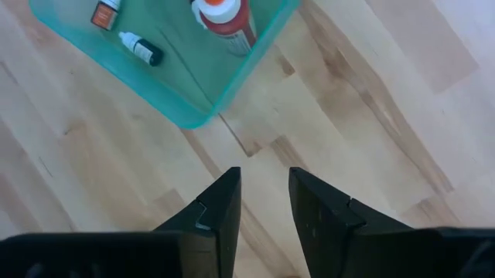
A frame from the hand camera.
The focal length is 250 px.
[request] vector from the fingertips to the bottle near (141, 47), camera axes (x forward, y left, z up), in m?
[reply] 0.139, 0.114, 0.109
